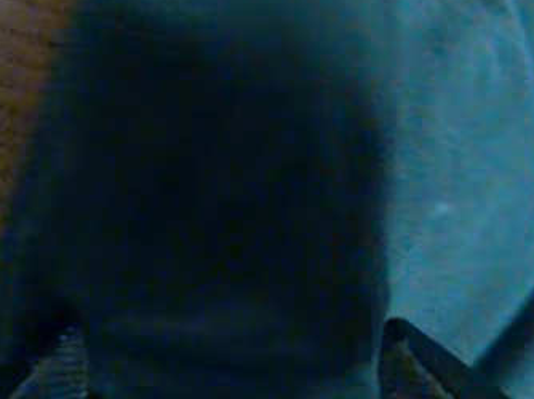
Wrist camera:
**I'm aiming for the cloth near (362, 115): left or right from here?**
right

**What is the remaining forward travel for the fingers to reach the cloth near (362, 115)? Round it.**
6 cm

**in gripper frame, up/down to the cloth near (362, 115)? Round it.**
2 cm up

